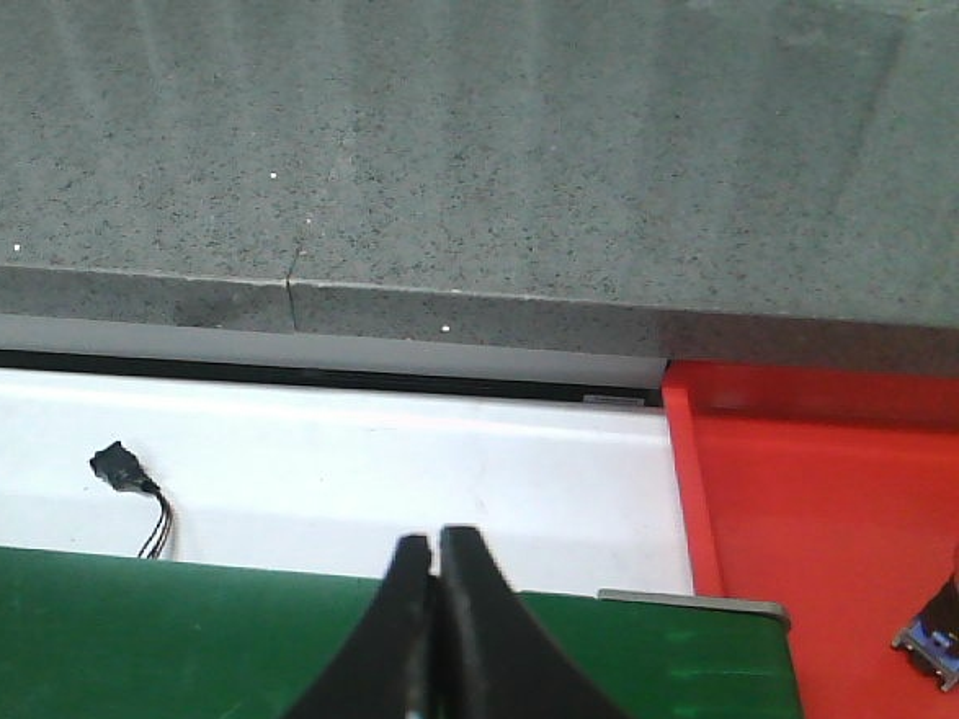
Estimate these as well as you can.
Measured against the claw, the small black plug lies left.
The gripper's remaining advance to be level with the small black plug is 0.328 meters.
